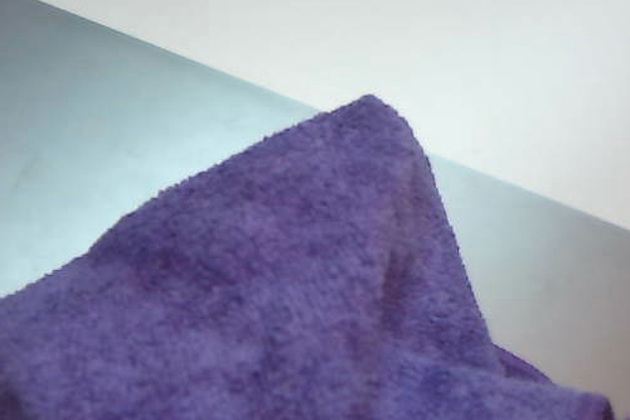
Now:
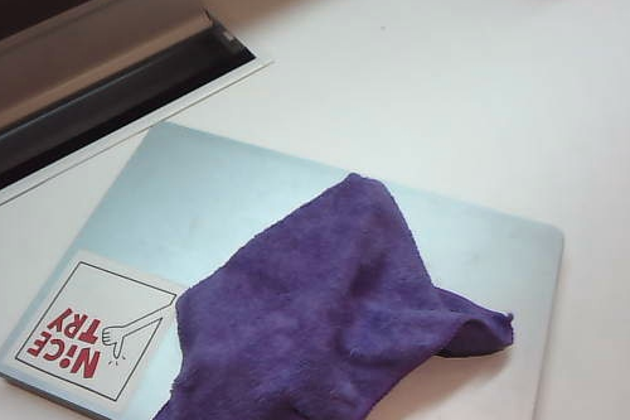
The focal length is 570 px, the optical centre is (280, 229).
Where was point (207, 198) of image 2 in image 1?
[64, 127]
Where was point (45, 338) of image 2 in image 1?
out of view
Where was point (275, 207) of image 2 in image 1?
[193, 158]
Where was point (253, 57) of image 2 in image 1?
out of view
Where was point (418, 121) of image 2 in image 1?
[433, 59]
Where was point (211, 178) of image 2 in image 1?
[77, 92]
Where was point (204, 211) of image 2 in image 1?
[55, 148]
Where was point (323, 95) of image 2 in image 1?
[287, 1]
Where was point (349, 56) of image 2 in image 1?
out of view
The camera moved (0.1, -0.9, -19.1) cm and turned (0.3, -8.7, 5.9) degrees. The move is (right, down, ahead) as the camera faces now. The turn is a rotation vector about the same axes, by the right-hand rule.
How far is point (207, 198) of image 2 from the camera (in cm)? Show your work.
In image 1: (64, 127)
Lens distortion: small
Without the rotation = (64, 127) rotated by (-0.3, 8.7, -5.9) degrees = (150, 152)
Parallax in x = 150 − 207 = -57 px
Pixels from centre = 150 − 280 = -130 px
Depth = (focal length × move right − pixels from centre × move ahead) ÷ parallax = (570 × 0.1 − (-130) × (-19.1)) ÷ (-57) = (57 − 2483) ÷ (-57) = -2426 ÷ (-57) = 42.6 cm
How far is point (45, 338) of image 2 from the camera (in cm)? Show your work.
In image 1: out of view, so can't triangulate
Estimated depth ≈ 37.6 cm
